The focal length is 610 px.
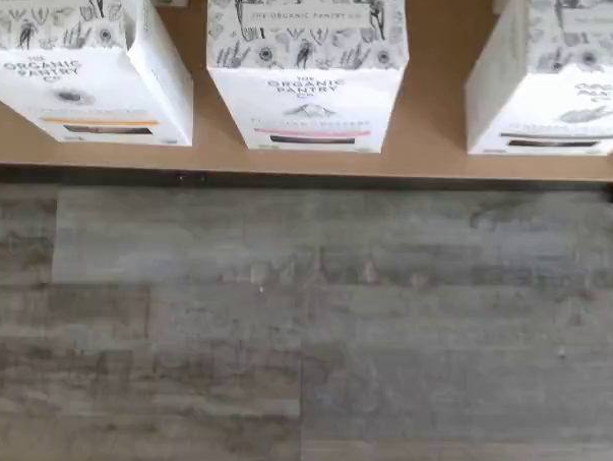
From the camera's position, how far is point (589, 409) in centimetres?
56.9

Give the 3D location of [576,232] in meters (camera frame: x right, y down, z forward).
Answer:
(0.267, 0.002, 0.601)

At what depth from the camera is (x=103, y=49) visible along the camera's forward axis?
379 millimetres

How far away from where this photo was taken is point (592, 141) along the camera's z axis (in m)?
0.494

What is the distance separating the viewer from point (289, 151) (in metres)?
0.547

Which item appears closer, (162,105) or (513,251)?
(162,105)

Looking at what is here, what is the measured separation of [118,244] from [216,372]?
159 millimetres

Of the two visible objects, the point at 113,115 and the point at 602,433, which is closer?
the point at 113,115

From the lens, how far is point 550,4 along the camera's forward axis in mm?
364

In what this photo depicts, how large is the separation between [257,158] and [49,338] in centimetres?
27.0

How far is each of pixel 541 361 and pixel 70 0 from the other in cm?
49.3

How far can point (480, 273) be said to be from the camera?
0.596m

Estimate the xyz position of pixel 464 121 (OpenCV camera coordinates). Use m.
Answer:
(0.141, -0.097, 0.548)

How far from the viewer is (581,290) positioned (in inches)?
23.23

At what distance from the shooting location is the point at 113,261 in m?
0.611

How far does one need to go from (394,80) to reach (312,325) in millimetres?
282

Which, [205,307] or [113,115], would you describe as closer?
[113,115]

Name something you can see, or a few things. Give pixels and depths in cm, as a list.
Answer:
- pink box (306, 73): 37.6 cm
- yellow box (81, 73): 41.3 cm
- white box (558, 78): 37.0 cm
